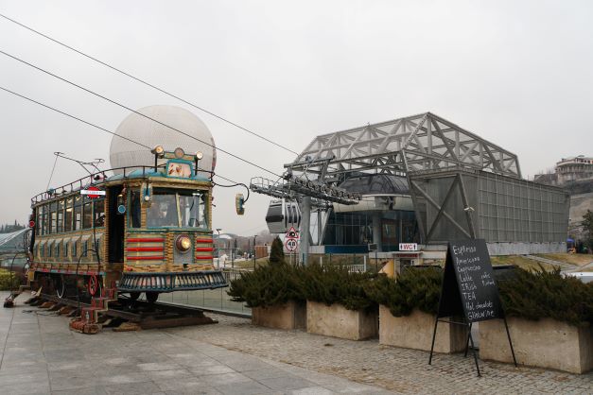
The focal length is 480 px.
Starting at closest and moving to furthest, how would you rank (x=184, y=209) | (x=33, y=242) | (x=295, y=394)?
(x=295, y=394), (x=184, y=209), (x=33, y=242)

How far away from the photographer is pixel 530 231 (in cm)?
5459

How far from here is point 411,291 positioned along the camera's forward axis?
1052 cm

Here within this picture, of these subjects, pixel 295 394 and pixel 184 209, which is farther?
pixel 184 209

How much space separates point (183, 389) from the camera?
7621 millimetres

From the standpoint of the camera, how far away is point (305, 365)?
9469 mm

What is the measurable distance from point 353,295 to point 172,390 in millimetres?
5680

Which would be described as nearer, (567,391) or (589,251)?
(567,391)

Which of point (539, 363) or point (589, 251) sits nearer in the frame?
point (539, 363)

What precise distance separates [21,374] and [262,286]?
22.5 feet

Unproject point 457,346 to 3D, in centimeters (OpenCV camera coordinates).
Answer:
(346, 320, 1038)

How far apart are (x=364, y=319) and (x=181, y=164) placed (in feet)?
23.8

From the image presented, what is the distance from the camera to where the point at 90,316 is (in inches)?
545

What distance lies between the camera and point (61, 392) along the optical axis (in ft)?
24.6

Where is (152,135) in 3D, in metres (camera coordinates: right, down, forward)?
(-6.07, -2.61, 20.38)

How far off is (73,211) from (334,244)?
48146 mm

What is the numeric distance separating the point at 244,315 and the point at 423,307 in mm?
8209

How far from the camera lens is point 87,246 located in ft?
52.3

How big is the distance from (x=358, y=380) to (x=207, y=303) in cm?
1222

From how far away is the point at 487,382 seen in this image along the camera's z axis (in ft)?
26.4

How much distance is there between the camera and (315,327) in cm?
1311

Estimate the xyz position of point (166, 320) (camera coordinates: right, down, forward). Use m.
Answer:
(-3.92, 3.74, 14.61)

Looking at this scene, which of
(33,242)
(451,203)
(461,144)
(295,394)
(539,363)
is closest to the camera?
(295,394)
